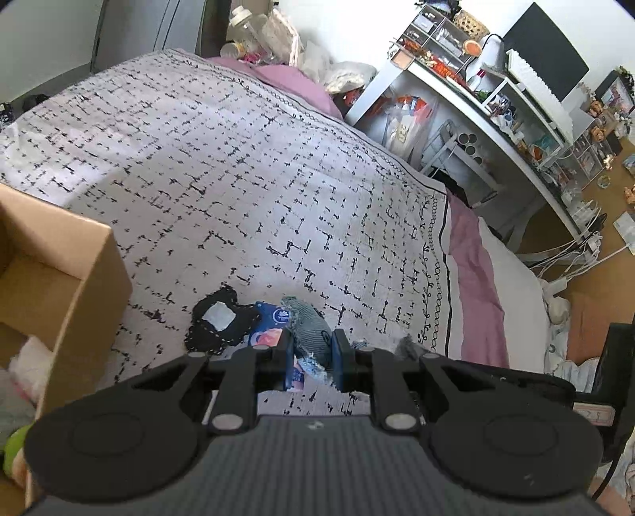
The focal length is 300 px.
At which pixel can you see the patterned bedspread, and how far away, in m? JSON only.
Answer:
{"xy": [246, 190], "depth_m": 0.353}

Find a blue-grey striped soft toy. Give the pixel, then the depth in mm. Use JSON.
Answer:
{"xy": [307, 335], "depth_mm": 138}

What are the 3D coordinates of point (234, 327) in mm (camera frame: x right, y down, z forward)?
(-63, 50, 225)

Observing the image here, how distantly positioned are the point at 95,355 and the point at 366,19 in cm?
114.4

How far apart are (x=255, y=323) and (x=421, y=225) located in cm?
40.7

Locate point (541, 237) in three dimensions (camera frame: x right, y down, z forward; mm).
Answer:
(928, -114, 944)

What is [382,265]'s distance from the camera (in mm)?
391

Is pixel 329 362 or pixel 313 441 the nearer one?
pixel 313 441

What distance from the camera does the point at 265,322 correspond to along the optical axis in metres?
0.243

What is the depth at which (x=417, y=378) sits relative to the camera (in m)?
0.087

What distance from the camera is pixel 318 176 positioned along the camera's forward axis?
440 millimetres

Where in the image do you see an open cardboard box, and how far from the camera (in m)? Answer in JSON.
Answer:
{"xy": [60, 278], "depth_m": 0.190}

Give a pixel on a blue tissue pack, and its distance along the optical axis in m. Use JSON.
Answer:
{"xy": [274, 323], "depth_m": 0.246}

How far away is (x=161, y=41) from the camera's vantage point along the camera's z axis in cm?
90.0

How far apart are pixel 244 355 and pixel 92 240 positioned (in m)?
0.149

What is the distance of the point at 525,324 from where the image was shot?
1.833 feet

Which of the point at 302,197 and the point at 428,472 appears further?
the point at 302,197

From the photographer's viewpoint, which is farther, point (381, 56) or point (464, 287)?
point (381, 56)

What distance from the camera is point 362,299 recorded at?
34.3 cm

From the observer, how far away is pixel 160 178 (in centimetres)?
30.4

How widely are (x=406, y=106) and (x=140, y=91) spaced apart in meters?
0.808
